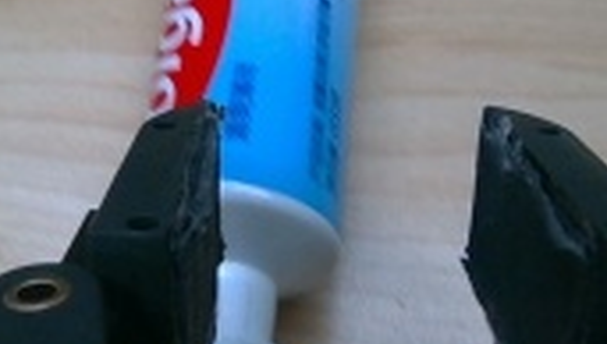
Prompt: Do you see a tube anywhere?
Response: yes

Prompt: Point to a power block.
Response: no power block in view

